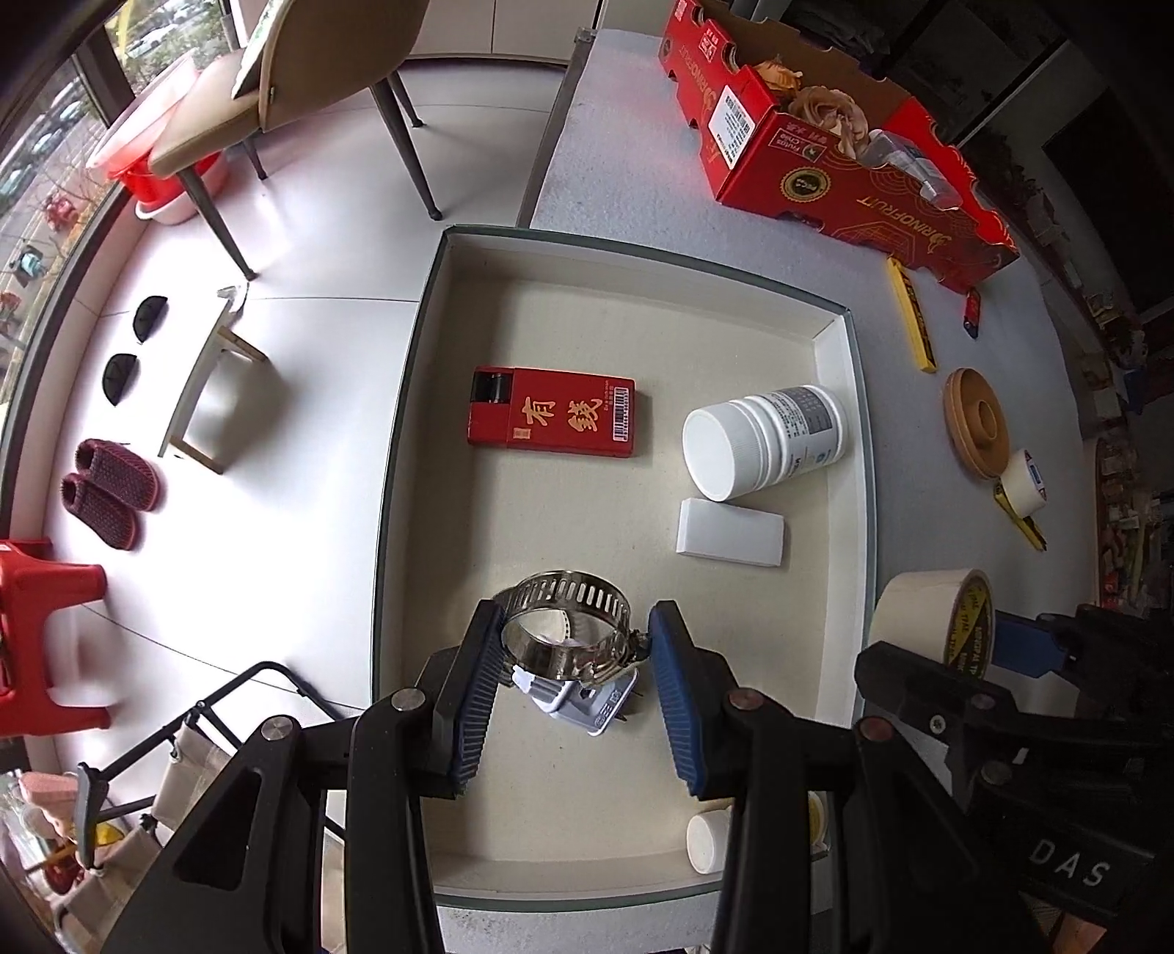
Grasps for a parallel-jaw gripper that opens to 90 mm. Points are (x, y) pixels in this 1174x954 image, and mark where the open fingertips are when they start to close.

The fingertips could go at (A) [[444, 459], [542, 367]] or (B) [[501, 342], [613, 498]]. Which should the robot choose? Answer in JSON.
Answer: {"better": "B", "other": "slips"}

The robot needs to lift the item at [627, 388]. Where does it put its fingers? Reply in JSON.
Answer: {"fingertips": [[548, 480], [553, 359]]}

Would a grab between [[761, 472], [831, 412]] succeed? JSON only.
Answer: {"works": false, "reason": "finger_hits_object"}

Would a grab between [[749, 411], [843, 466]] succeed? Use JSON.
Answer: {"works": false, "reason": "finger_hits_object"}

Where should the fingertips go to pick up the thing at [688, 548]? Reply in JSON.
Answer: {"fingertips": [[665, 432], [825, 472]]}

